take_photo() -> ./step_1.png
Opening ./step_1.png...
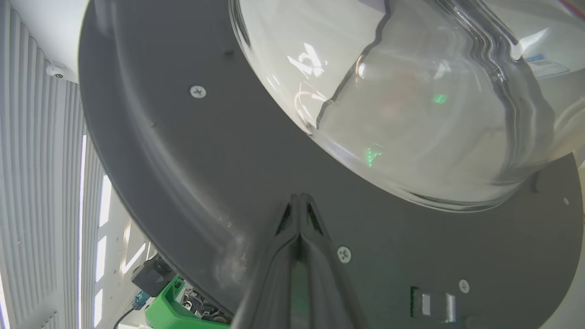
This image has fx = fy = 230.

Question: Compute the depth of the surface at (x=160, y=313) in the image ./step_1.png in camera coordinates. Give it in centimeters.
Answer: approximately 40.3 cm

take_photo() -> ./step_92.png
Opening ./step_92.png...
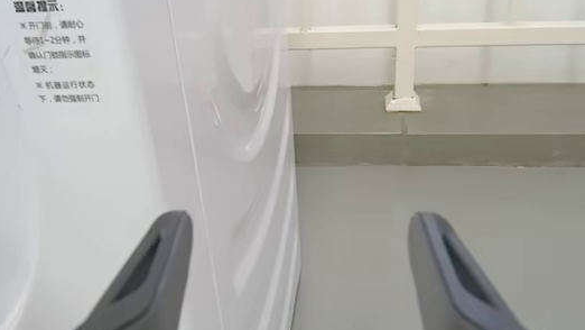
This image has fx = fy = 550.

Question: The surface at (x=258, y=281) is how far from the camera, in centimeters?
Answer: approximately 50.6 cm

